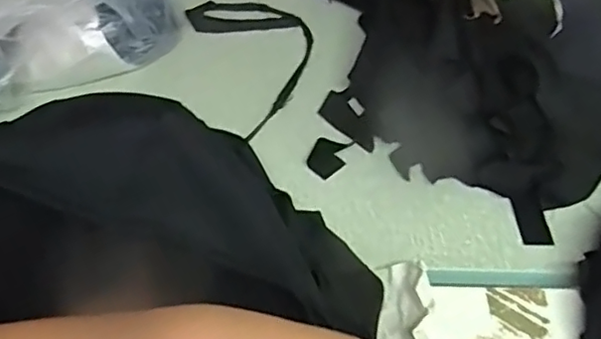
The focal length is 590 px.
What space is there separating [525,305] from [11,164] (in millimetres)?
446

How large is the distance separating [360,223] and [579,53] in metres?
0.274

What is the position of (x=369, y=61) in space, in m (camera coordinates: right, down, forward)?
(0.081, -0.128, 0.695)

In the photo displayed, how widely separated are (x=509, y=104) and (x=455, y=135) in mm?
59

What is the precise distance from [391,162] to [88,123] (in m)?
0.309

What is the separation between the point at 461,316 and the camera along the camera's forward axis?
508 millimetres

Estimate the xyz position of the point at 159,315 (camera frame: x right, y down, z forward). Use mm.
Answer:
(-85, 87, 355)

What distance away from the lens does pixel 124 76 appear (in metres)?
0.723

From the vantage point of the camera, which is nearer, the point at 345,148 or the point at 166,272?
the point at 166,272

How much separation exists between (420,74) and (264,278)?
0.943ft

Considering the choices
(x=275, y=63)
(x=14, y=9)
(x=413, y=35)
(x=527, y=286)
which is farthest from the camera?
(x=275, y=63)

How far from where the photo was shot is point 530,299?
0.519 metres

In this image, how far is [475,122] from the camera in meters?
0.593

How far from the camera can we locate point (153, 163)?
19.43 inches

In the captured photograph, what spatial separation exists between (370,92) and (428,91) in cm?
7.7

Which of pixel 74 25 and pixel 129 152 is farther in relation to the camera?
pixel 74 25

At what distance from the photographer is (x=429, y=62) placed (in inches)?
24.52

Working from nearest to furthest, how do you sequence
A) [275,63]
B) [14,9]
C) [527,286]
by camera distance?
[527,286], [14,9], [275,63]

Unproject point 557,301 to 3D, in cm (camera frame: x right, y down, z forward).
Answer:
(21.9, 11.2, 51.6)

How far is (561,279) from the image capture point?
1.773 feet

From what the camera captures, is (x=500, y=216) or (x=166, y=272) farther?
(x=500, y=216)

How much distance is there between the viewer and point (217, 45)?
30.03 inches

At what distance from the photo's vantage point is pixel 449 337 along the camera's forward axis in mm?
496
